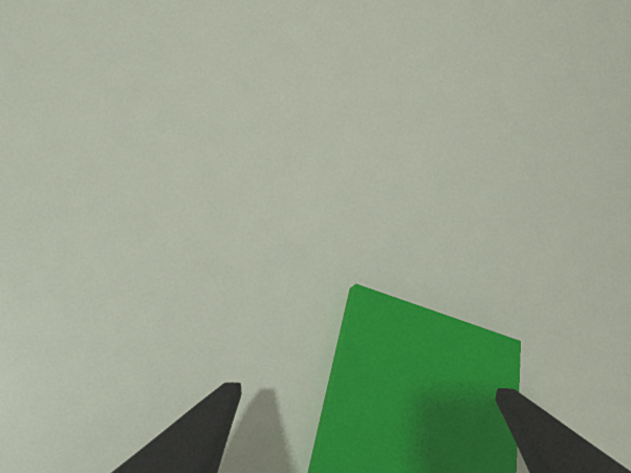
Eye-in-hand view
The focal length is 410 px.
The Euclidean distance from the gripper fingertips to the tile is 4.0 centimetres.
For the fingers to line up with the spot at x=173, y=103, the hand should shift 7.7 centimetres to the left.
To point right at the spot at x=173, y=103, the image-frame shift for the gripper is up.
Relative to the end effector, the spot at x=121, y=72 falls on the left.
Relative to the gripper, the spot at x=137, y=77 is on the left.
In the camera picture, the jaws need to travel toward the spot at x=137, y=77 by going up.
For the fingers to point right at the spot at x=121, y=72, the wrist-cam view says move up.
